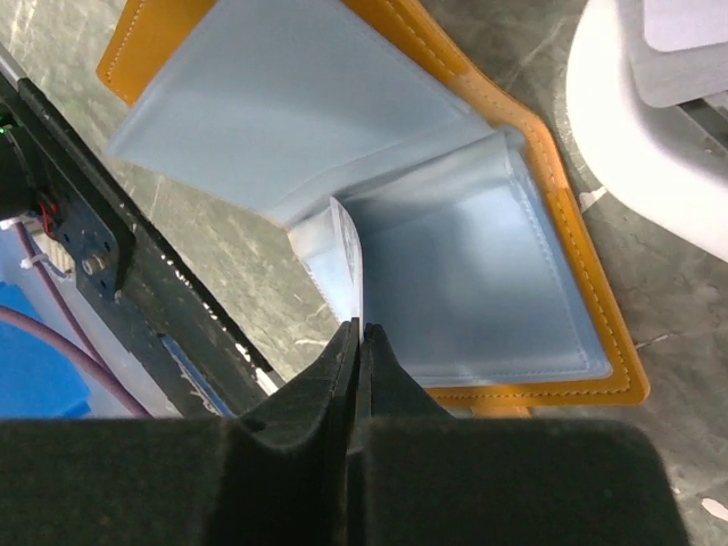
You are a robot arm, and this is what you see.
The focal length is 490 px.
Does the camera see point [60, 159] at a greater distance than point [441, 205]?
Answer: Yes.
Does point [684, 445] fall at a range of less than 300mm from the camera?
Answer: Yes.
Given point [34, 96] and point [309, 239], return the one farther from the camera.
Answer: point [34, 96]
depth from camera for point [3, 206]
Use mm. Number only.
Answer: 290
